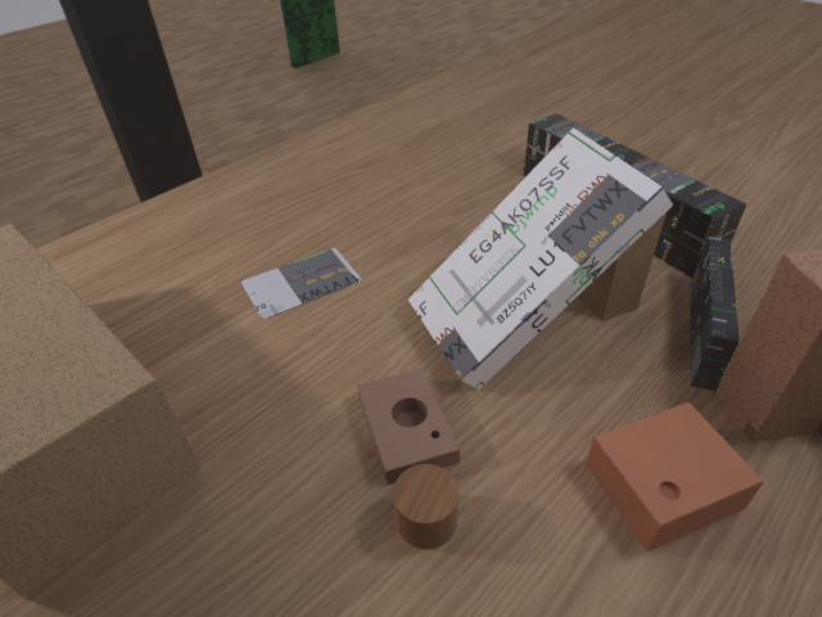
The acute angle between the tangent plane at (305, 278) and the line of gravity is 90°.
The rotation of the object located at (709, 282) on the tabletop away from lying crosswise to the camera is 71°.
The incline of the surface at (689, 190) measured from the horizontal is 0°.
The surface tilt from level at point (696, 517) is 89°.
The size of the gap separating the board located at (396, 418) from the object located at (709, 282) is 16.3 centimetres.
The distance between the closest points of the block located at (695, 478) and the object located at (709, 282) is 3.9 centimetres.
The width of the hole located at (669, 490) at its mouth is 1.0 centimetres.
